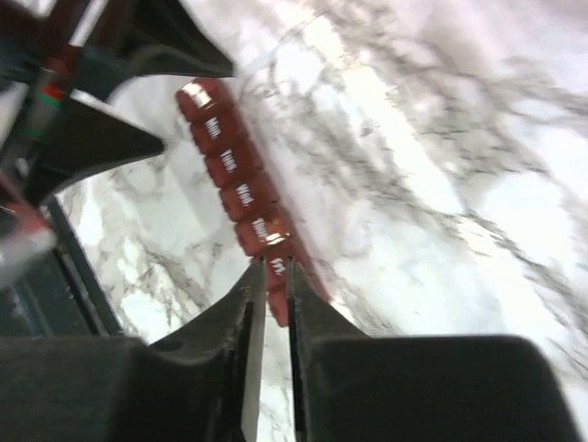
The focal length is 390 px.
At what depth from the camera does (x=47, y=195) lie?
0.730 ft

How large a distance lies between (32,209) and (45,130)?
50 mm

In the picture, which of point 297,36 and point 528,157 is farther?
point 297,36

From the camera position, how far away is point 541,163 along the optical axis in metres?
0.251

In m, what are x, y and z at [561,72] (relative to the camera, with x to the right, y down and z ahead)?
(0.169, -0.094, 0.246)

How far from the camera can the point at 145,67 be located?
18.8 cm

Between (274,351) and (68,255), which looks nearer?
(274,351)

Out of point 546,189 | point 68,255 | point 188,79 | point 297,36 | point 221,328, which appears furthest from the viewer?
point 68,255

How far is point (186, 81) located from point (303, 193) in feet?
0.461

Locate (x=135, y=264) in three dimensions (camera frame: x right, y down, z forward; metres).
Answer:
(-0.142, 0.039, 0.348)

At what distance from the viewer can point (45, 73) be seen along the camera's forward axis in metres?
0.171

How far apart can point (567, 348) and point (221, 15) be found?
34.8cm

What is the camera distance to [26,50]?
0.578 feet

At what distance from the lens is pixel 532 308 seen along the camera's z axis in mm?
255

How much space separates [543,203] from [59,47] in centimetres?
28.7

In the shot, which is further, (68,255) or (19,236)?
(68,255)

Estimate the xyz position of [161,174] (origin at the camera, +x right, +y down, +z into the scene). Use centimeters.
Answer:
(-11.5, -4.0, 33.7)

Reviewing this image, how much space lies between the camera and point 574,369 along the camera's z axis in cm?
24.8

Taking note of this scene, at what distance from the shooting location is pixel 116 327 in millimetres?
358

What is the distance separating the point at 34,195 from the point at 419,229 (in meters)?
0.242

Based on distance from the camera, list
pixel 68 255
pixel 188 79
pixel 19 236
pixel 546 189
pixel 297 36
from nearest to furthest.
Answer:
1. pixel 19 236
2. pixel 546 189
3. pixel 297 36
4. pixel 188 79
5. pixel 68 255

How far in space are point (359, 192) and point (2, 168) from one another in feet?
0.701

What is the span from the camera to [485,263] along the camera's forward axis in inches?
10.33
